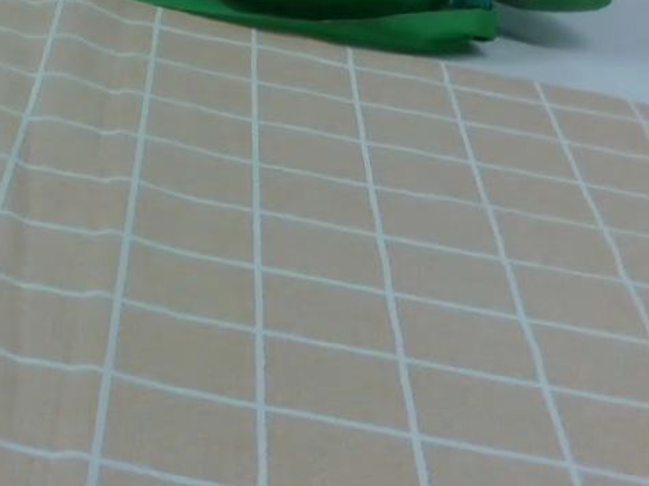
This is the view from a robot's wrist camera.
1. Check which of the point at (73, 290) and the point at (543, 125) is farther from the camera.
point at (543, 125)
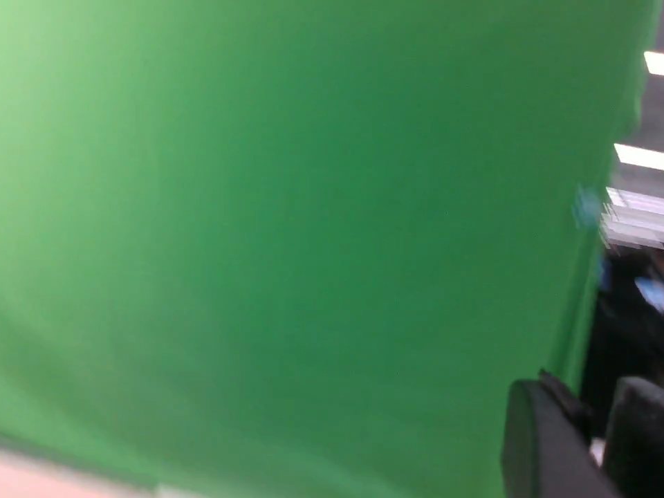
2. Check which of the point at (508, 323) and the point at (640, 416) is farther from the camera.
point at (508, 323)
